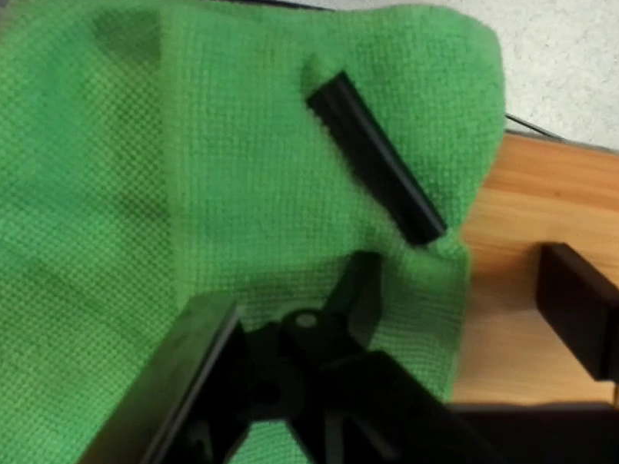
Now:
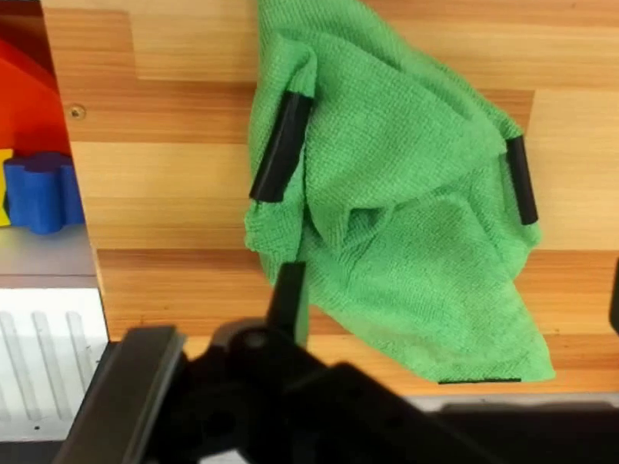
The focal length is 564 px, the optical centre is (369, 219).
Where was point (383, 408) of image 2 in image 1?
on the gripper
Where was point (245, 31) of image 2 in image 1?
out of view
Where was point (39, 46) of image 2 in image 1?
out of view
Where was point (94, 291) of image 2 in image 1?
out of view
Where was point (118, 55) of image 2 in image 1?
out of view
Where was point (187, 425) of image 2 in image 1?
on the gripper
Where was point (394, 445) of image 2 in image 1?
on the gripper
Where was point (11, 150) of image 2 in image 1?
out of view
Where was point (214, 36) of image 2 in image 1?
out of view
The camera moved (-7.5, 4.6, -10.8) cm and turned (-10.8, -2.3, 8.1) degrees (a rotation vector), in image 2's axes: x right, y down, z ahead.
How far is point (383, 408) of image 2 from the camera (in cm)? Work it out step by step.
In image 1: it moves with the camera, so can't triangulate
Depth by eye ≈ 8.7 cm
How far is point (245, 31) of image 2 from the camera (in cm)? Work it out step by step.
In image 1: out of view, so can't triangulate
Depth by eye ≈ 24.9 cm
